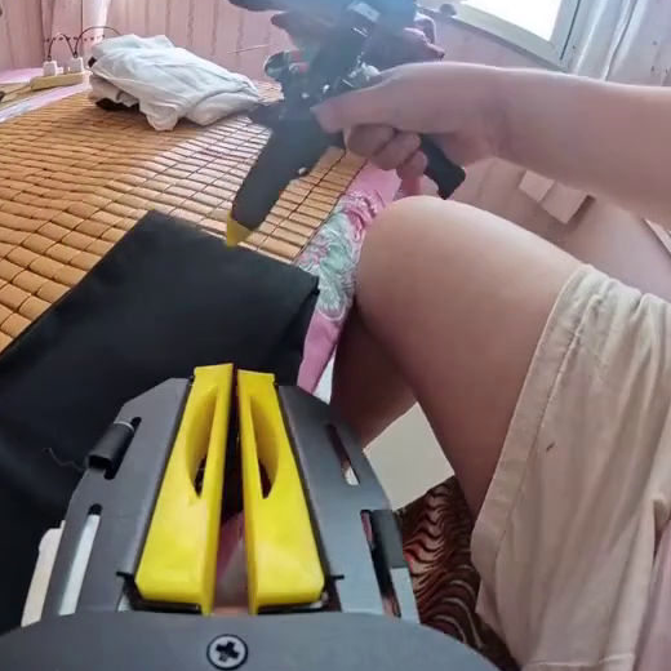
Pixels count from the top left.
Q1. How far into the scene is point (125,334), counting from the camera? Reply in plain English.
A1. Close to 25.6 cm.

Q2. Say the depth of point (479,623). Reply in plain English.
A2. Looks like 19.8 cm.

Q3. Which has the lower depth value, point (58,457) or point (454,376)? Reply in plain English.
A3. Point (58,457) is nearer the lens.

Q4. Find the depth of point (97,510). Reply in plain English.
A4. The depth is 6.0 cm.

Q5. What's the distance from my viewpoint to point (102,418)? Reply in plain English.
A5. 20.7 cm.

